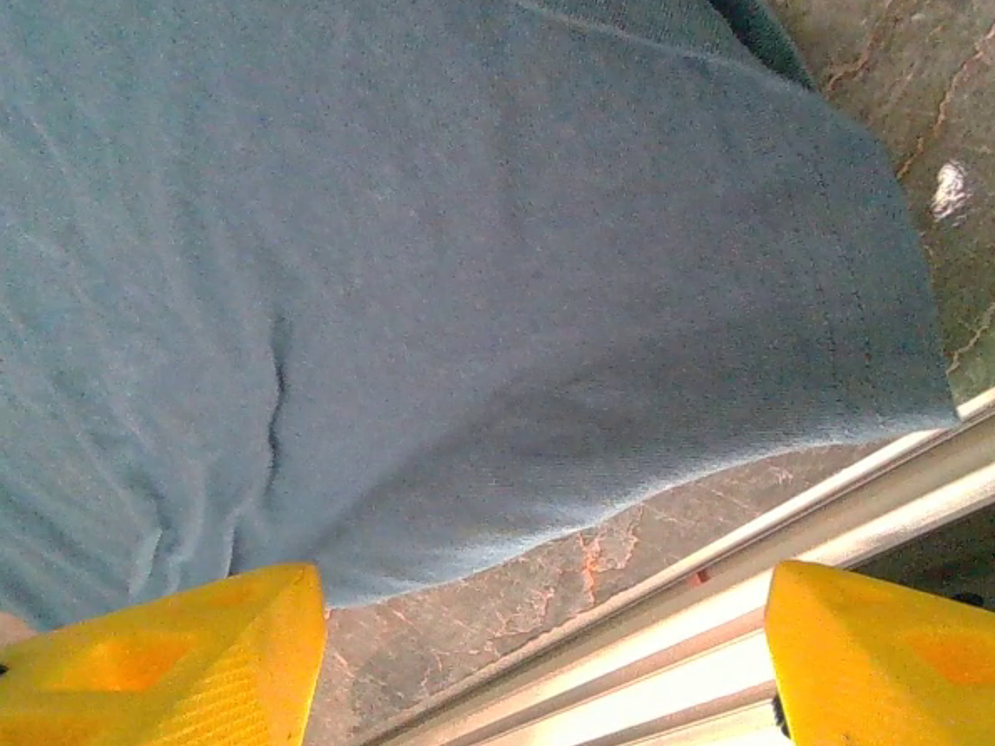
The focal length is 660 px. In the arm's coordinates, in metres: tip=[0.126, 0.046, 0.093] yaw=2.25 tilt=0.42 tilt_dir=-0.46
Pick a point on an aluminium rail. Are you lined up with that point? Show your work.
Aluminium rail: pixel (803, 536)
Where the gripper would land: (672, 309)
Error right in the image ≈ 0.045 m
Error up in the image ≈ -0.068 m
Image right, in the arm's axes = (cos(yaw), sin(yaw)) = (cos(2.25), sin(2.25)) = (-0.628, 0.778)
Image up, in the arm's axes = (-sin(yaw), cos(yaw)) = (-0.778, -0.628)
Move = error right · image right + error up · image up = 0.045 · (-0.628, 0.778) + (-0.068) · (-0.778, -0.628) = (0.025, 0.078) m
Goal = tip + move = (0.126, 0.046) + (0.025, 0.078) = (0.151, 0.124) m
Length of the move = √(0.025² + 0.078²) = 0.082 m
Lined up (within 0.02 m)? 0.082 ≥ 0.02, so no
